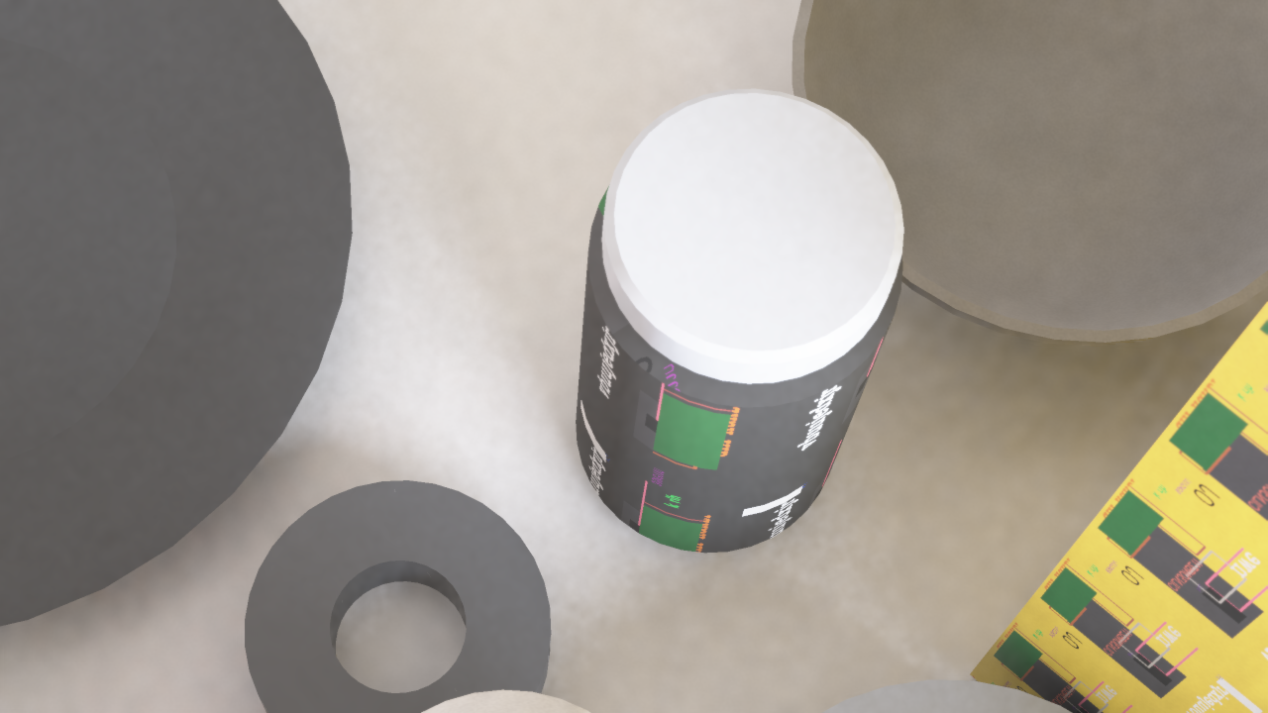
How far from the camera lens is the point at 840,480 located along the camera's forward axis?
1.939 feet

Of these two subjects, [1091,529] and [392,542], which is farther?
[392,542]

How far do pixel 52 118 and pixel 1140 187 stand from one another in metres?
0.28

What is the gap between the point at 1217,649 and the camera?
455 mm

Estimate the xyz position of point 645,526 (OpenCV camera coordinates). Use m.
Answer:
(0.003, 0.041, 0.570)

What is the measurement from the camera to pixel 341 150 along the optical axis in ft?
1.95

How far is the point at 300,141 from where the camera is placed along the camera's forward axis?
0.60 meters

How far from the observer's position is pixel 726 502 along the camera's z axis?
53.8cm

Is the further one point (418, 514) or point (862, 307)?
point (418, 514)

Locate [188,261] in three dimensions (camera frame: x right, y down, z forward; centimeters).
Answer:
(-11.3, -2.4, 59.8)

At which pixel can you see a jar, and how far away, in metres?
(732, 315), 0.461 metres

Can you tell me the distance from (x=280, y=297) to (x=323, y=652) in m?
0.09

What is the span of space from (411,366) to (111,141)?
9.9 centimetres

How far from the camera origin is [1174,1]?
62.3cm

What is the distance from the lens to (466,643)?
55.2 cm

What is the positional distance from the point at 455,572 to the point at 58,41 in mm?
183

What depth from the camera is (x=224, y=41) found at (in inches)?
24.00

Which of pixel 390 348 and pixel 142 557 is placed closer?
pixel 142 557
